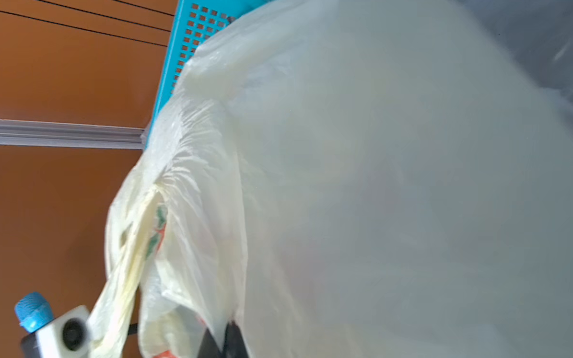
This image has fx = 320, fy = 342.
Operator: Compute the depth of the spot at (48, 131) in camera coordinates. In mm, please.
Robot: 678mm
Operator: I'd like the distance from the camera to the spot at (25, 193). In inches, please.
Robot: 24.6in
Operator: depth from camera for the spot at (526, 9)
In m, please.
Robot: 0.248m
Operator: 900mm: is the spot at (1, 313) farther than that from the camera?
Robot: Nope
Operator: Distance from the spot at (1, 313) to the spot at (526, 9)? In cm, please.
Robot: 84.9cm
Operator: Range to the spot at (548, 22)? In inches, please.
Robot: 9.5in
